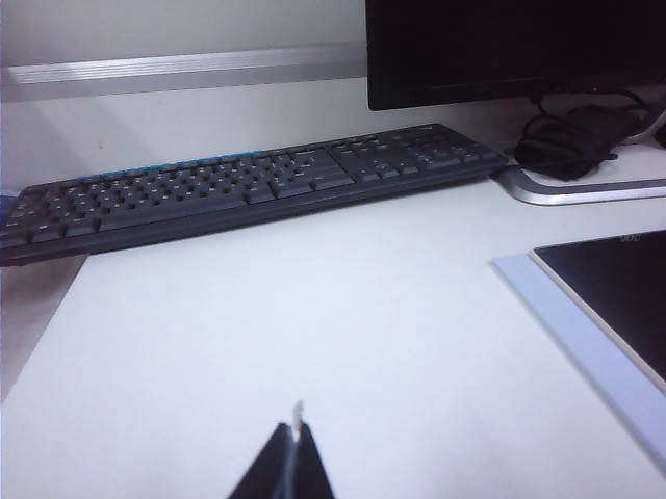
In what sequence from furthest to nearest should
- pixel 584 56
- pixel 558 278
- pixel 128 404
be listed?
1. pixel 584 56
2. pixel 558 278
3. pixel 128 404

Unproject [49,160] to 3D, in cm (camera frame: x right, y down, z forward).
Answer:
(-33.4, -10.3, 54.2)

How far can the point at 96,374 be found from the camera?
254mm

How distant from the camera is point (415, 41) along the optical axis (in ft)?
1.225

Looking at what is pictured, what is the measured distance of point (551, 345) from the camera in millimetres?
258

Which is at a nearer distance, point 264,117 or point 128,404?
point 128,404

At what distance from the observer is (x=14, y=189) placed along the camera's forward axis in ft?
1.803

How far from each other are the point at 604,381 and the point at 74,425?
257 mm

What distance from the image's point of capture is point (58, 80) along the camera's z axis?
50.7cm

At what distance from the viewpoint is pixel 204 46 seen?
0.526 m

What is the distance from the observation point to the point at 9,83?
500mm

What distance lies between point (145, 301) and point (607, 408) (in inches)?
10.62

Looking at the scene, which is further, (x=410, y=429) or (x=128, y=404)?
(x=128, y=404)

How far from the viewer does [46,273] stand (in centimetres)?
35.5

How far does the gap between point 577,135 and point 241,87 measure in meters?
0.353

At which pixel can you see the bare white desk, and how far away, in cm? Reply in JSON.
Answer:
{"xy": [311, 312], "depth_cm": 29.2}

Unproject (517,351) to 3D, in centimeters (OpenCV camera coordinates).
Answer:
(9.4, 5.4, 25.4)

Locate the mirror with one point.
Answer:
[614,301]

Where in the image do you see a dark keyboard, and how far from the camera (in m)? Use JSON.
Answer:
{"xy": [249, 186], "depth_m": 0.408}

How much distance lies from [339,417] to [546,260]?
189 millimetres
